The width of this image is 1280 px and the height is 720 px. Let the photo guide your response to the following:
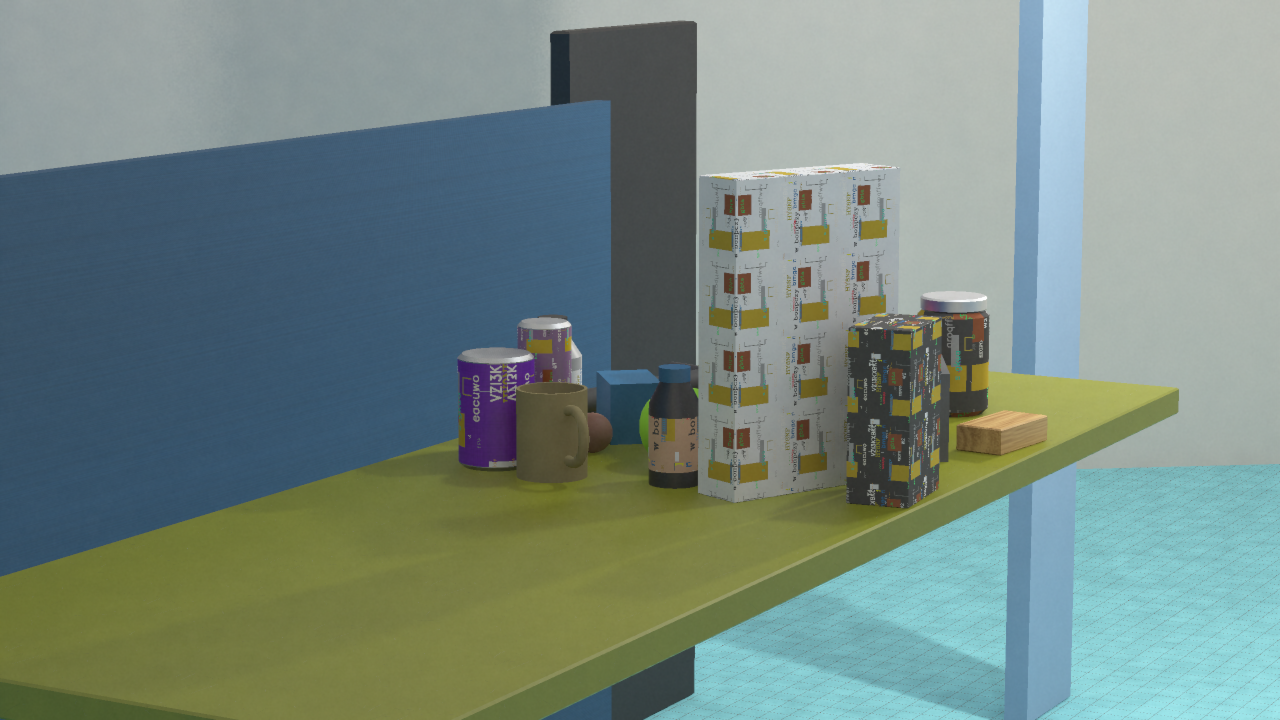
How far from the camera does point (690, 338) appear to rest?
463.0 cm

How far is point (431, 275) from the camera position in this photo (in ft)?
10.521

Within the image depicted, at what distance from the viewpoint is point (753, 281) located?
2.580 m

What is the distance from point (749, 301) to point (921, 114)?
3.902 m

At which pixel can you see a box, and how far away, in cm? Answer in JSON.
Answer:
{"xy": [786, 319], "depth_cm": 260.9}

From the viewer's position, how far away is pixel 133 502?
2.778m

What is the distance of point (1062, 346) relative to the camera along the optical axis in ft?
14.970

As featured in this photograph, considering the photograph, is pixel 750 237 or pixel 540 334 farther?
pixel 540 334

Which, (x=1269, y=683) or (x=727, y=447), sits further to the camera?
(x=1269, y=683)

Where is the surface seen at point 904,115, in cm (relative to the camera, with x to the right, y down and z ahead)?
(59.4, -54.9, 640.9)

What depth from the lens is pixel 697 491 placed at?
2.653 metres

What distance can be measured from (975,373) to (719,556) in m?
0.704

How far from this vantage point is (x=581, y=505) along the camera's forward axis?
2592 millimetres

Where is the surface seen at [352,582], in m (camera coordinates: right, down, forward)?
(-0.232, 0.180, 2.304)

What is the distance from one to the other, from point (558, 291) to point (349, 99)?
288.6cm

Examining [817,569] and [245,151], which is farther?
[245,151]

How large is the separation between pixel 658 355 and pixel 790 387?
1.920 meters

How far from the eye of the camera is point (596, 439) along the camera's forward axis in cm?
281.4
